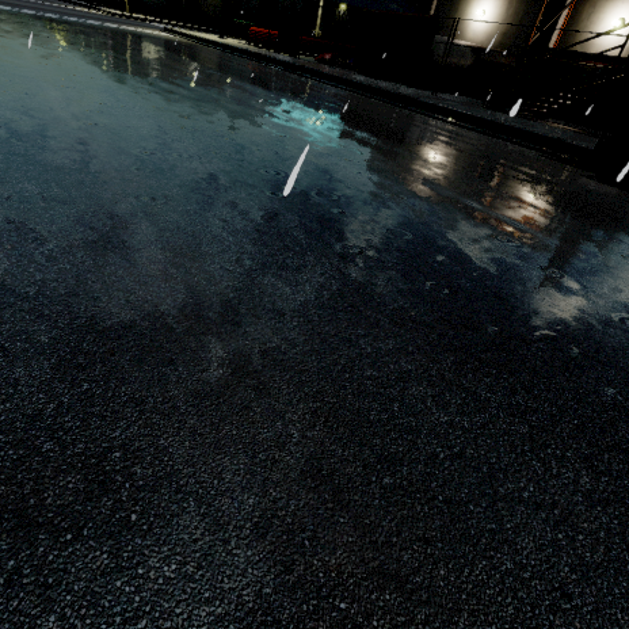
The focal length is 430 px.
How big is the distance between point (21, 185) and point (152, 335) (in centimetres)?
218

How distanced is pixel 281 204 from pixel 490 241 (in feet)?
6.18

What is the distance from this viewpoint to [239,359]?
1.93 meters

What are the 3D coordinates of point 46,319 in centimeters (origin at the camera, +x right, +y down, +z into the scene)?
(-122, 2, 191)

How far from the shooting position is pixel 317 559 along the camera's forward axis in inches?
47.6

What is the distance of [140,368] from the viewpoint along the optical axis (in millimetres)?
1756

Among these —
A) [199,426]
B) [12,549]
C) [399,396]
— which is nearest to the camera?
[12,549]

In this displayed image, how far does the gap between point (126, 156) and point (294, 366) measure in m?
3.43

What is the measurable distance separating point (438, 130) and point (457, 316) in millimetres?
8581

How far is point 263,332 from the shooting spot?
215 centimetres

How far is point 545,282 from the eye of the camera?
342 cm

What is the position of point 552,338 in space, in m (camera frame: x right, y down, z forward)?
(1.41, 0.15, 2.67)

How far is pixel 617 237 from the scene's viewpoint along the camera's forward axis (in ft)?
16.1

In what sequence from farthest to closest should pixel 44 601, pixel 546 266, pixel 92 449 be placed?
pixel 546 266
pixel 92 449
pixel 44 601

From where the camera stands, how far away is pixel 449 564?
128 centimetres

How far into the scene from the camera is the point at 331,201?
4.23m

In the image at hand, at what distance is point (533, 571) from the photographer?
1.32 m

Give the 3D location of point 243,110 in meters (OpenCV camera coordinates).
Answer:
(-1.28, -3.56, 7.91)

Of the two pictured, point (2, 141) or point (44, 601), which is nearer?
point (44, 601)

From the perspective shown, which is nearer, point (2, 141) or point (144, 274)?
point (144, 274)

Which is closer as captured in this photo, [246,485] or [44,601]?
[44,601]

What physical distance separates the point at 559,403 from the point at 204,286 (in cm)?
190

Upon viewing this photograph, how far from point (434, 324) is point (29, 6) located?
129 feet
